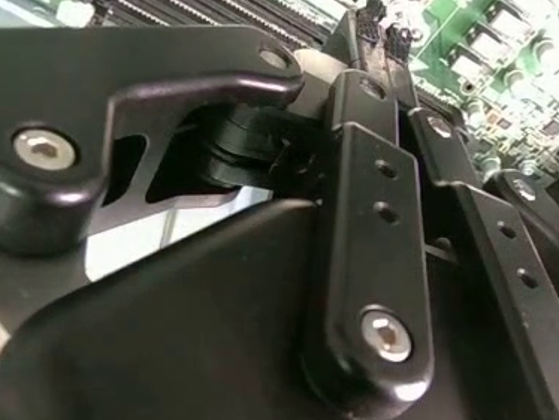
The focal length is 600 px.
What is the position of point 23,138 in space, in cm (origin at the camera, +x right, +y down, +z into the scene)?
(-3.3, -0.9, 7.9)

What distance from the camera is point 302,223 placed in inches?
3.69

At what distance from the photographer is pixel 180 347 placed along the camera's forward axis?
0.07 metres

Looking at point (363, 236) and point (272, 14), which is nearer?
point (363, 236)

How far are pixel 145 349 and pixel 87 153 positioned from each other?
0.03 meters

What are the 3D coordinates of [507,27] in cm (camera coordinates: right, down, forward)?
(7.9, -6.3, 20.4)

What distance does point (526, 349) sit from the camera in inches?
3.15

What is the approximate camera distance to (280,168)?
0.12 metres

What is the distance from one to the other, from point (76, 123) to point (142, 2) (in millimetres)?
141

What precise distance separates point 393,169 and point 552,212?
0.05m

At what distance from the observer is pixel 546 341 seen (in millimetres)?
83

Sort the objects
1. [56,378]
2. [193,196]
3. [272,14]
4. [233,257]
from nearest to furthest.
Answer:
[56,378] → [233,257] → [193,196] → [272,14]

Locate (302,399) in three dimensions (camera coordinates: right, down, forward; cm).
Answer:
(0.3, 2.2, 6.7)

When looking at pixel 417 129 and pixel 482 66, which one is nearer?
pixel 417 129

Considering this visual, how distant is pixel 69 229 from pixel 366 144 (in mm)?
53

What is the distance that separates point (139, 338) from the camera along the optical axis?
0.07 meters

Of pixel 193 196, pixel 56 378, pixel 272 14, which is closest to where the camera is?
pixel 56 378

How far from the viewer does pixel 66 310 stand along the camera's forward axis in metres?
0.07

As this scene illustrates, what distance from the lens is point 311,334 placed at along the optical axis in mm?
71

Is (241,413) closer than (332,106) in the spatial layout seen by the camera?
Yes

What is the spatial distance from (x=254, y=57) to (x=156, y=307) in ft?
0.21

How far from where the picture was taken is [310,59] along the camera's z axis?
0.15 m

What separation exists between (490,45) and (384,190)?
136 mm
